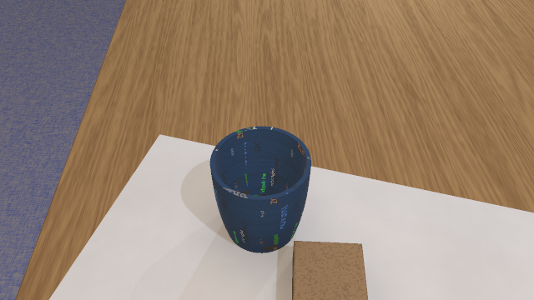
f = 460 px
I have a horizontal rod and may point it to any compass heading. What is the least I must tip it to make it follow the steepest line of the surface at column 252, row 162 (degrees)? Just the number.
86
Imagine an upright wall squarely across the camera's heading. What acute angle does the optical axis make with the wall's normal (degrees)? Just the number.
45
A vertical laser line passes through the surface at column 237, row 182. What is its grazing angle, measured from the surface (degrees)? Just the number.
7
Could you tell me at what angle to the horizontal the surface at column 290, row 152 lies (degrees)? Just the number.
89
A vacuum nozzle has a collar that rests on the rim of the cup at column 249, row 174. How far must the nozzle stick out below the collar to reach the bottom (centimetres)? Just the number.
6.8
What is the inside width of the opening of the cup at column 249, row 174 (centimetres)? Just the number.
6.3
